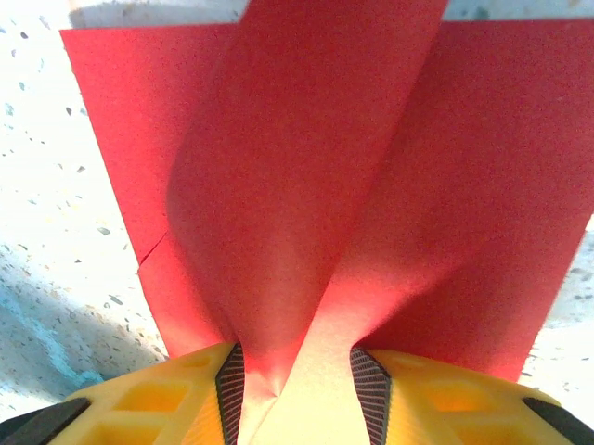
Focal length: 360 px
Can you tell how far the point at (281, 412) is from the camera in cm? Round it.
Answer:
The camera's distance to the point at (281, 412) comes out to 11 cm.
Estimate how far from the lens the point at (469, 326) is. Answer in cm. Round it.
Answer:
The distance from the camera to the point at (469, 326) is 7 cm.
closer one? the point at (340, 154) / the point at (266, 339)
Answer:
Looking at the point at (340, 154) and the point at (266, 339), what sits nearer the lens is the point at (340, 154).
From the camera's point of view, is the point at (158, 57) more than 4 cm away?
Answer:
yep
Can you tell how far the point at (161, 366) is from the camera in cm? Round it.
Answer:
The picture puts the point at (161, 366) at a depth of 8 cm.
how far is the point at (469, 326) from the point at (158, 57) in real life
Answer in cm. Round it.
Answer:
Going straight from the point at (158, 57) to the point at (469, 326) covers 8 cm.
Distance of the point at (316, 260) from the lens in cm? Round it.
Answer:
Seen from the camera, the point at (316, 260) lies at a depth of 8 cm.
